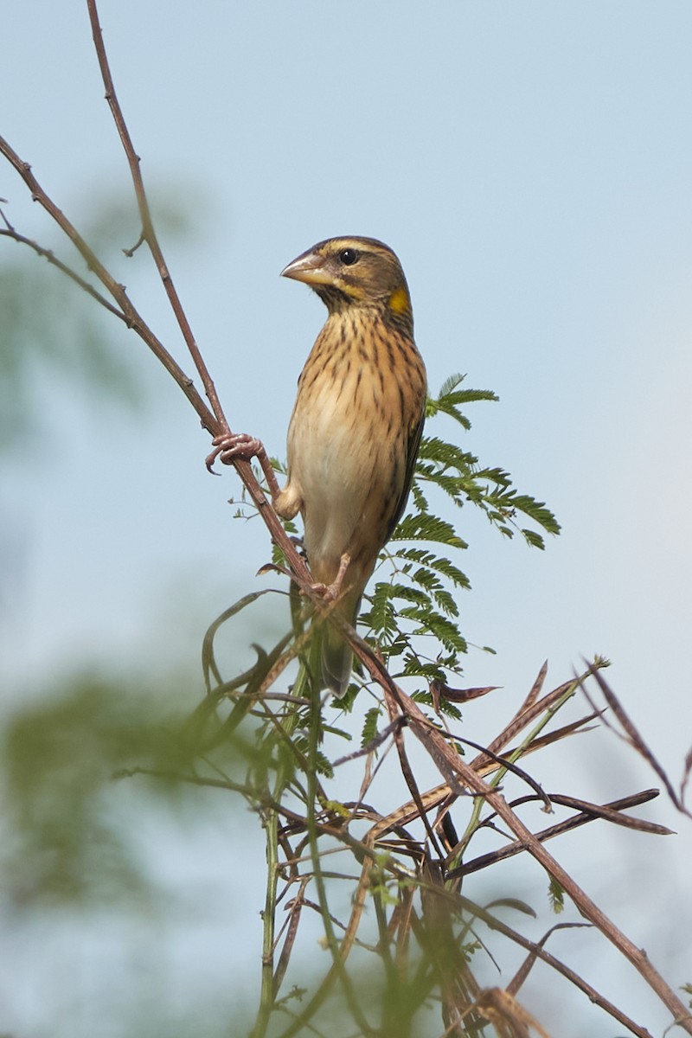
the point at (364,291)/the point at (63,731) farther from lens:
the point at (364,291)
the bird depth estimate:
57.7 centimetres
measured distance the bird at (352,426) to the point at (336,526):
3.0 centimetres
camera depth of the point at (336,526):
58.3 centimetres
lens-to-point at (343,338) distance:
59.8 centimetres
